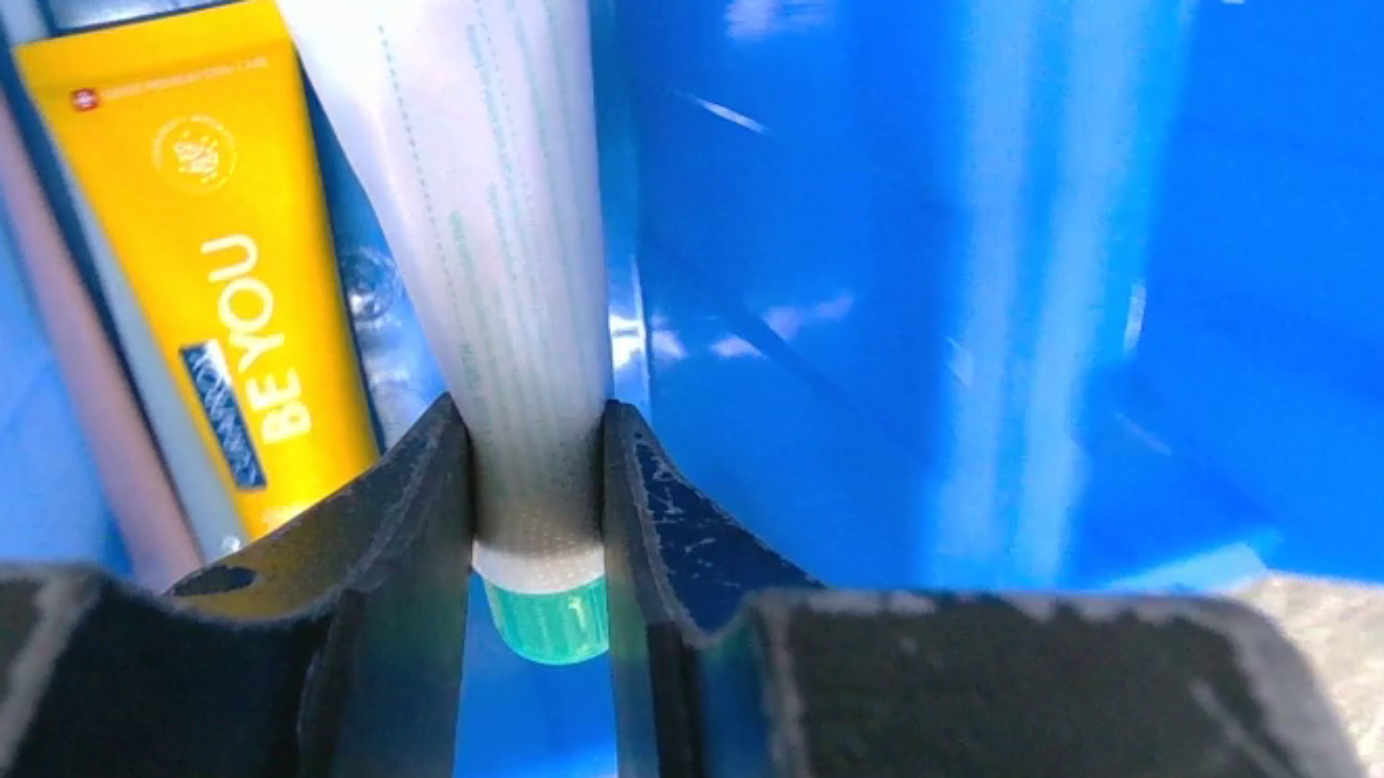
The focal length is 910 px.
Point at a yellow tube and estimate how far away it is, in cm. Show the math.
Position in the image: (170, 95)
Opposite edges: (137, 293), (323, 202)
Size in the image = √((323 - 137)² + (293 - 202)²) = 207 px
Physical size ≈ 3.8 cm
Depth = focal length · physical size / size in the image = 910 · 3.8 / 207 = 16.7 cm
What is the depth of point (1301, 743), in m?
0.030
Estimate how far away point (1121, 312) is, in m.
0.264
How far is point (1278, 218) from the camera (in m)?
0.219
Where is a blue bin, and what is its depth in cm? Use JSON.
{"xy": [1038, 53], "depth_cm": 9.3}
